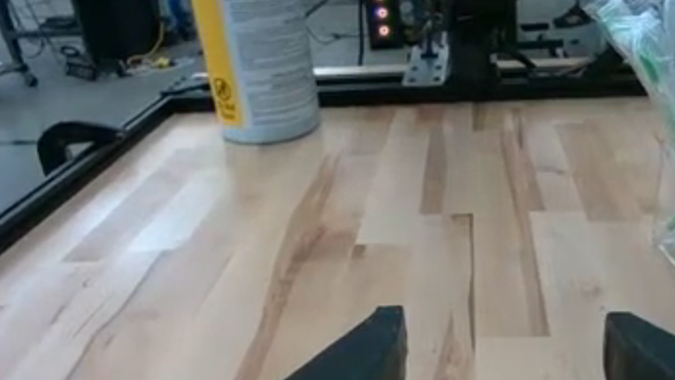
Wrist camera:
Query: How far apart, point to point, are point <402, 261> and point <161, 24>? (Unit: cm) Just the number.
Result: 360.9
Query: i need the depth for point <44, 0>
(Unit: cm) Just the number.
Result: 409.4
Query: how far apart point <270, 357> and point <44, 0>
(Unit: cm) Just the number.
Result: 423.3
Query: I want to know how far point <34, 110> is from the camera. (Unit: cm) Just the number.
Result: 316.1
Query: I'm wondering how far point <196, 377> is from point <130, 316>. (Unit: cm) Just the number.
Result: 8.5
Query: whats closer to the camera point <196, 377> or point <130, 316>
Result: point <196, 377>
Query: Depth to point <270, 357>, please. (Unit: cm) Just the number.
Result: 37.8
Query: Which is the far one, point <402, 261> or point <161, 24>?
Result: point <161, 24>
